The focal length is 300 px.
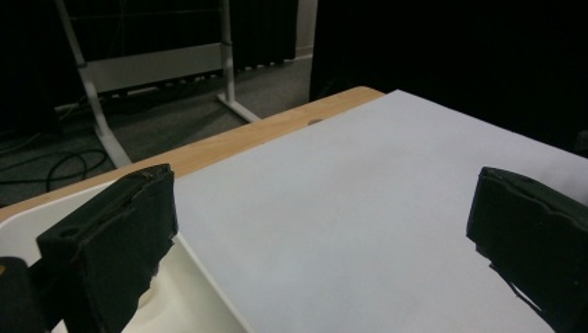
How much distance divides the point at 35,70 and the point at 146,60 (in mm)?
503

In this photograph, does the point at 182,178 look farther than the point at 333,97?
No

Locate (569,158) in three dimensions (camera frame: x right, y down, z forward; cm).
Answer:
(46.4, -1.4, 50.4)

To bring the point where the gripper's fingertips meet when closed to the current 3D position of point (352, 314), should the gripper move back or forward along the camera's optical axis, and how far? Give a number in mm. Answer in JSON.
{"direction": "forward", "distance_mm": 151}

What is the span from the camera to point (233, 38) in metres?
2.336

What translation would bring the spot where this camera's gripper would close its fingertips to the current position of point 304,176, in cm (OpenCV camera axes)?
(0.5, 0.6, 30.5)

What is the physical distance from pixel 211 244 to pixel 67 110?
76.60 inches

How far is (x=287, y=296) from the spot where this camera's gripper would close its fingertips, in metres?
0.195

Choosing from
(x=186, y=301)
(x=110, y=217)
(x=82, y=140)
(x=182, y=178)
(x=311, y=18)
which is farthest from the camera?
(x=311, y=18)

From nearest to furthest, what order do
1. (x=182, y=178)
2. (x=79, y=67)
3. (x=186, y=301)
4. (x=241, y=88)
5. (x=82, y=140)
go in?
(x=186, y=301) < (x=182, y=178) < (x=79, y=67) < (x=82, y=140) < (x=241, y=88)

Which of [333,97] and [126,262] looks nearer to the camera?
[126,262]

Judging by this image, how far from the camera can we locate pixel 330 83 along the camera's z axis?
1.637 metres

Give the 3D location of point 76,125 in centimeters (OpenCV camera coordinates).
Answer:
(-125.6, -24.2, 172.9)

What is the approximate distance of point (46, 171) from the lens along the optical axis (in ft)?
4.601

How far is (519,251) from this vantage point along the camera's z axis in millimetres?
72

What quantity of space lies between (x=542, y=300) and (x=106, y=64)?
184.8cm

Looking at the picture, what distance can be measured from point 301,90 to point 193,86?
81.2 centimetres

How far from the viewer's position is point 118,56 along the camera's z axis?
67.21 inches

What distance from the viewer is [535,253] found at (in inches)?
2.68

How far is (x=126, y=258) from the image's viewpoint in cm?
6.6

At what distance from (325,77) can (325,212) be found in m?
1.397

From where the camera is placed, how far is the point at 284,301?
269mm

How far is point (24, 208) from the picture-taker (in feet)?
1.176

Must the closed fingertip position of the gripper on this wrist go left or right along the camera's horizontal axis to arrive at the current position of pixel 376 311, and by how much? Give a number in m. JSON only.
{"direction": "right", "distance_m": 0.064}

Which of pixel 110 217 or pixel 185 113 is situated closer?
pixel 110 217

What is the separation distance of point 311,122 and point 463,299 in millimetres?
399

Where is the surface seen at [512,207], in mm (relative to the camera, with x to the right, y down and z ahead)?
(54, 10, 74)
